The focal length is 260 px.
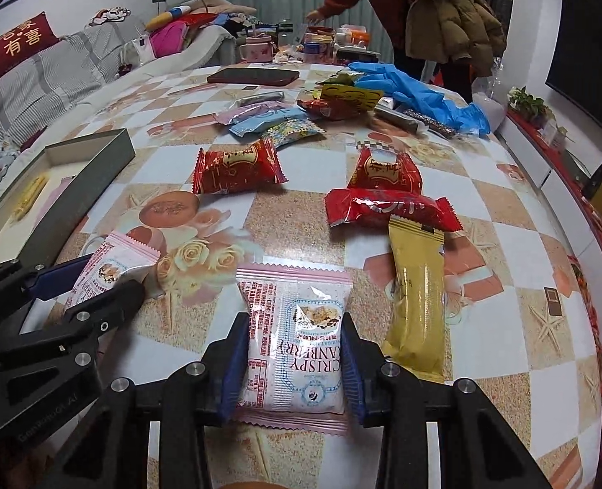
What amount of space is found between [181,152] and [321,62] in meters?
0.890

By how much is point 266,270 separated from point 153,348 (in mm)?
75

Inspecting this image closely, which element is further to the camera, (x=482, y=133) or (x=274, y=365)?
(x=482, y=133)

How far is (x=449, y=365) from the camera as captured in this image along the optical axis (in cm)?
10.9

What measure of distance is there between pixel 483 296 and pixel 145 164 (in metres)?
0.306

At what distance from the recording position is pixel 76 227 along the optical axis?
16.4 centimetres

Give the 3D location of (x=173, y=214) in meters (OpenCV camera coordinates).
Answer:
(-0.093, -0.023, 0.171)

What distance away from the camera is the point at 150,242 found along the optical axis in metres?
0.154

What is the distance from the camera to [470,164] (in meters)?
0.231

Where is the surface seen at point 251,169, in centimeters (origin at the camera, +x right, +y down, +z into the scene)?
(-3.4, -5.3, 17.4)

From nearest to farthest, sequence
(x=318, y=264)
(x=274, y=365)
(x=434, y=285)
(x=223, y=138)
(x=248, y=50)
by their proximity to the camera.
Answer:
(x=274, y=365)
(x=434, y=285)
(x=318, y=264)
(x=223, y=138)
(x=248, y=50)

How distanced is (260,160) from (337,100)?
142 mm

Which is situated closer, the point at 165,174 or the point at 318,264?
the point at 318,264

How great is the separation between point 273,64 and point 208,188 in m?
0.428

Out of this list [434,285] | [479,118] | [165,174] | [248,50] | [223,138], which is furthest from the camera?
[248,50]

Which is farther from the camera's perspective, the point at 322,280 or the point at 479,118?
the point at 479,118

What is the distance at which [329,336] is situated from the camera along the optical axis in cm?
10.2

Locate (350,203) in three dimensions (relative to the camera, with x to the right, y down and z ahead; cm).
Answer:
(3.0, -2.5, 15.4)

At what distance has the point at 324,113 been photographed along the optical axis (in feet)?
0.826

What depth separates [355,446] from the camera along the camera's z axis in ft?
0.285

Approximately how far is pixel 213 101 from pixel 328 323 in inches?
13.57

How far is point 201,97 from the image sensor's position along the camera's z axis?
33.0 cm

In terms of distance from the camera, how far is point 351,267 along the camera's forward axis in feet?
0.478
